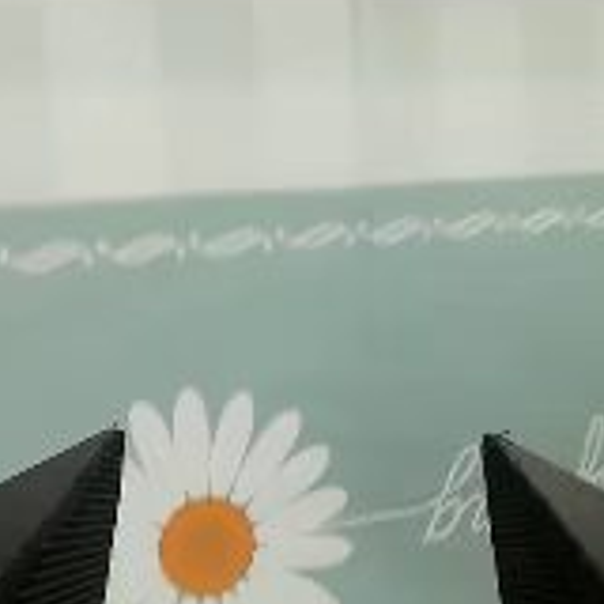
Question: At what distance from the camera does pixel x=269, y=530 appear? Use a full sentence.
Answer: From the lens, pixel x=269, y=530 is about 36.5cm away.

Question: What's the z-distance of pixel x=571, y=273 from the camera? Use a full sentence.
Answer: From where the picture was taken, pixel x=571, y=273 is about 40.8cm away.

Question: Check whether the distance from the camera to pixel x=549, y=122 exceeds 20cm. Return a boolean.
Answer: true

